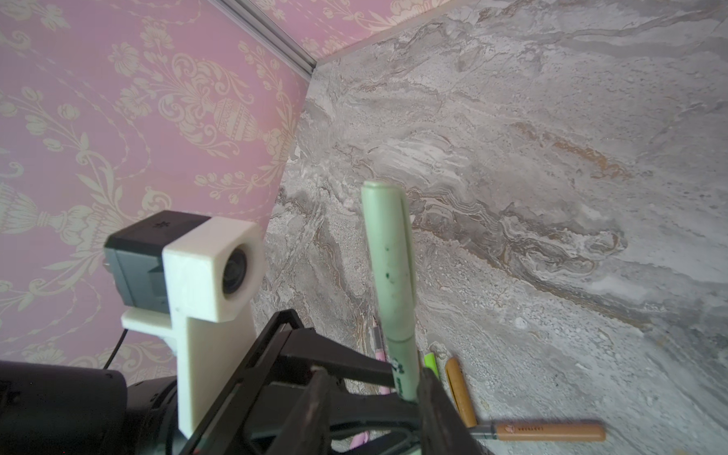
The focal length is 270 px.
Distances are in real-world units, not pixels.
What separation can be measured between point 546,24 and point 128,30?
0.653m

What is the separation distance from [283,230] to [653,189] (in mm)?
551

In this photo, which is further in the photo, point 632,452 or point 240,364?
point 632,452

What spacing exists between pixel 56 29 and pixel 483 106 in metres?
0.643

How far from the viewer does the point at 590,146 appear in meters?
0.261

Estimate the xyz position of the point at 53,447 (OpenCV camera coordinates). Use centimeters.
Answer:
(-13.2, 8.7, 12.0)

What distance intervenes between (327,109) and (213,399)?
21.83 inches

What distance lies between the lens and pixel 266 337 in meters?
0.166

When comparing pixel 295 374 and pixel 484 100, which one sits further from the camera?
pixel 484 100

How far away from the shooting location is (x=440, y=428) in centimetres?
6.8

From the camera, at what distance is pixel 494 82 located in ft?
1.129

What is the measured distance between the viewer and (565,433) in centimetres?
21.9

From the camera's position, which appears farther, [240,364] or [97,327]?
[97,327]

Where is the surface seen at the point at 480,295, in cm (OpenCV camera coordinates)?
(12.7, 6.8, 29.5)

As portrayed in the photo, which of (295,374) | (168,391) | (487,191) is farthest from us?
(487,191)

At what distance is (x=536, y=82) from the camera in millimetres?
309

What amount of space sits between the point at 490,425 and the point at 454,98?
36.2 centimetres

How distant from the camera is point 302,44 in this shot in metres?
0.669

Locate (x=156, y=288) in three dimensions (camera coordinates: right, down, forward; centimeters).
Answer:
(-7.8, 2.2, 10.5)

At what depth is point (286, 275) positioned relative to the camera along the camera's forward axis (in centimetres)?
54.3

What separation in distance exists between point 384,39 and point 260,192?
16.64 inches

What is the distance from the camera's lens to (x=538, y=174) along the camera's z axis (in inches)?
11.22

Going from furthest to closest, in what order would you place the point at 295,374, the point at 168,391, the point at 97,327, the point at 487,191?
the point at 97,327 > the point at 487,191 > the point at 168,391 > the point at 295,374
